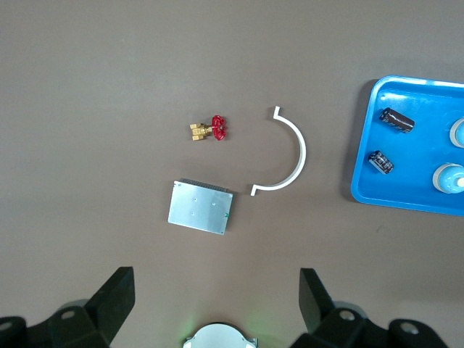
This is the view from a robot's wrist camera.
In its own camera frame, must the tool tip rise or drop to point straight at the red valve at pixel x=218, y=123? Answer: Up, as the camera sees it.
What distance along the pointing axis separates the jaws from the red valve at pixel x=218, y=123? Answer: Estimated 423 millimetres.
